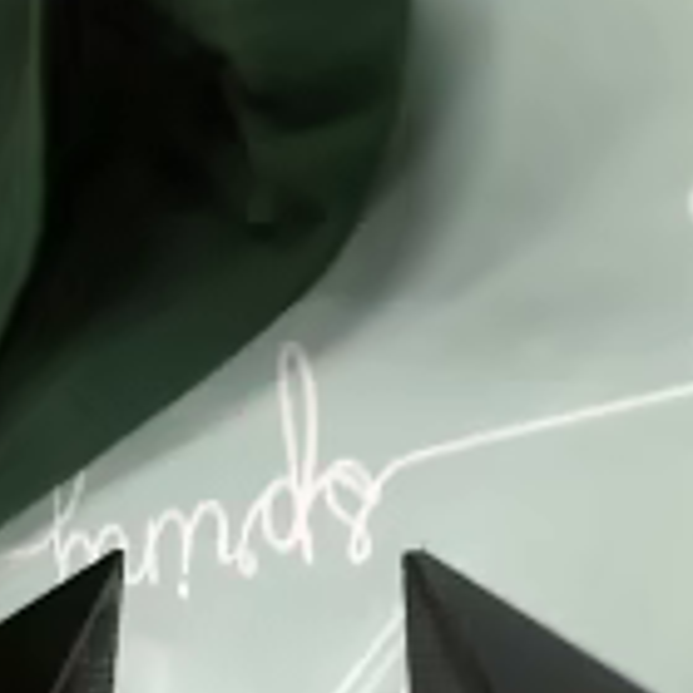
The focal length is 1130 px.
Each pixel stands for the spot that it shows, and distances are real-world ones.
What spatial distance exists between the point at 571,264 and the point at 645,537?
52mm

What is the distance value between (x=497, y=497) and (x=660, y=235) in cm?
6.0

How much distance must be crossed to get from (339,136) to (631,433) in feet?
0.238

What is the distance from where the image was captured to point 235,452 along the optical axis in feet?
0.791

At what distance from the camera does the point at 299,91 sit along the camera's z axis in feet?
0.656

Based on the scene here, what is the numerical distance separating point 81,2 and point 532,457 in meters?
0.120

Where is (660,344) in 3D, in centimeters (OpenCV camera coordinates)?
(5.2, 0.0, 19.3)

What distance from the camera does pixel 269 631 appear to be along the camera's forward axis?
0.838ft

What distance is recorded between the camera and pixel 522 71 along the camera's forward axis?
0.606 feet

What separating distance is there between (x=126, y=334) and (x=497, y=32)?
0.100 m

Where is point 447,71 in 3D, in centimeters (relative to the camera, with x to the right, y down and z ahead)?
(1.7, -4.5, 19.0)

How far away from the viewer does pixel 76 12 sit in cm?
21.4

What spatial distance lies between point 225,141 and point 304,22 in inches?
1.13

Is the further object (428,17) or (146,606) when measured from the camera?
(146,606)

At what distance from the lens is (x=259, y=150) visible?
0.207m

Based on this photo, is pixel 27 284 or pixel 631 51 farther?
pixel 27 284

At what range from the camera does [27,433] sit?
259 mm

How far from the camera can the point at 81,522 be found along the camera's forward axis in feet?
0.889

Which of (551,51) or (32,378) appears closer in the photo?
(551,51)

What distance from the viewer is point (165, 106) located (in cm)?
21.4

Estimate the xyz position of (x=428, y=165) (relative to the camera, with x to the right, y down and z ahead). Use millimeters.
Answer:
(14, -31, 198)
